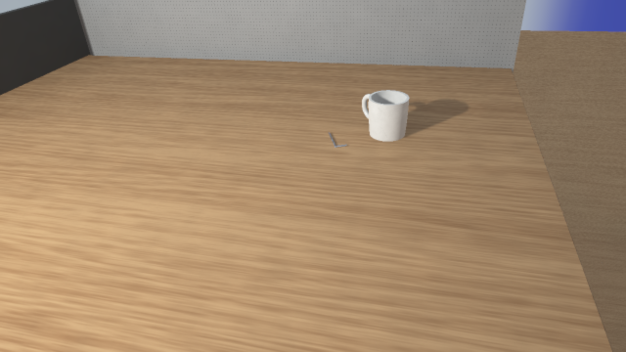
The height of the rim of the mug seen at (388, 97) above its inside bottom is 0.070 m.
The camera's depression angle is 31°.
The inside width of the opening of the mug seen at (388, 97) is 0.067 m.
